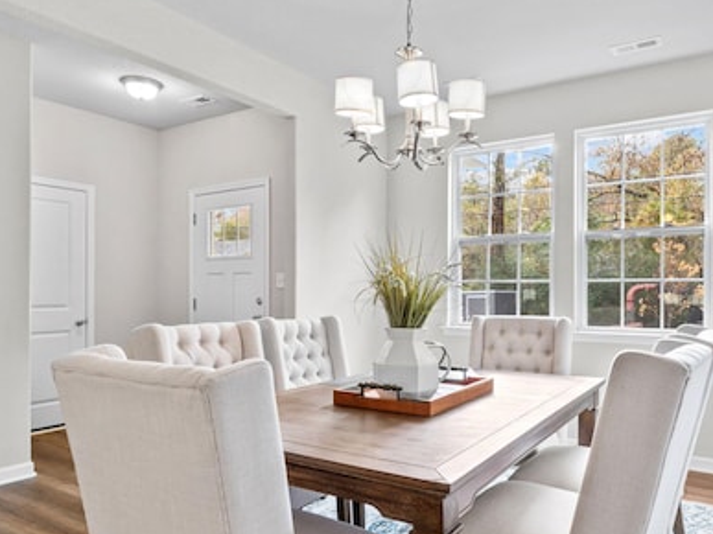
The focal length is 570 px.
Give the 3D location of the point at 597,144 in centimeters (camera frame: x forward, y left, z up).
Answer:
(408, -175, 88)

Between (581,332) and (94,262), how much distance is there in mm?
4115

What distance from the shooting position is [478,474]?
1.37 meters

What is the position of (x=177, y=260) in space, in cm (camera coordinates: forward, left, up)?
(556, 168, 5)

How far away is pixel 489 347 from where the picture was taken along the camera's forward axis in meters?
3.17

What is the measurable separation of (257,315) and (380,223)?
1304 mm

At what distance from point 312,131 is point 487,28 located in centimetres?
153

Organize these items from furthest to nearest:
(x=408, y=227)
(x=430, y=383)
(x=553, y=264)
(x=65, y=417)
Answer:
(x=408, y=227) > (x=553, y=264) > (x=430, y=383) > (x=65, y=417)

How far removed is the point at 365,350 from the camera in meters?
4.81

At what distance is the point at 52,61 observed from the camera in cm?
409

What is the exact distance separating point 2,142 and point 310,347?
2.31 metres

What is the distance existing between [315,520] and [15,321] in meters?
2.87

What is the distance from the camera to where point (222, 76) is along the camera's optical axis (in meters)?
3.67

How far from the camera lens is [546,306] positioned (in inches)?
166

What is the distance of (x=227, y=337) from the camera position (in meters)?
2.72

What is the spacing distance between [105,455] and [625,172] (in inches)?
151

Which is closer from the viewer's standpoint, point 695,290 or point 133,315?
point 695,290

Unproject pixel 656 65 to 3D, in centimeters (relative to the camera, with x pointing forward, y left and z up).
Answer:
(382, -203, 136)

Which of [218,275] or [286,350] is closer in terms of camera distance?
[286,350]

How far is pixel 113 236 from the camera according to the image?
5.38 m

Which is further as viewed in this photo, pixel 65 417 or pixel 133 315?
pixel 133 315

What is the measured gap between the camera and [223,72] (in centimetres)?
368

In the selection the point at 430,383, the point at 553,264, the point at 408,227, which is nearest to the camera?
the point at 430,383
